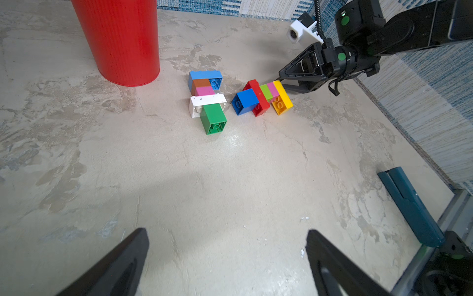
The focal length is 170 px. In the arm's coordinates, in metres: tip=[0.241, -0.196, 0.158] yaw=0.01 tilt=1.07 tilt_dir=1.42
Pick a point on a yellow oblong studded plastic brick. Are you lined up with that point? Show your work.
Yellow oblong studded plastic brick: at (281, 104)
Going straight down, the gripper lands at: (196, 249)
Offset right in the picture ≈ 0.156 m
Offset up in the picture ≈ 0.256 m
Picture right, in the arm's axes = (cos(yaw), sin(yaw)) = (cos(0.01), sin(0.01)) = (1.000, 0.010)
Picture up, in the arm's axes = (-sin(yaw), cos(yaw)) = (-0.010, 1.000)
Move = offset right × picture right + offset up × picture up = 0.156 × (1.000, 0.010) + 0.256 × (-0.010, 1.000) = (0.153, 0.258) m
New position = tip + move = (0.241, -0.196) + (0.153, 0.258) = (0.394, 0.062) m
Length of the move = √(0.153² + 0.258²) = 0.300 m
Lined up (within 0.02 m)? 0.300 ≥ 0.02, so no
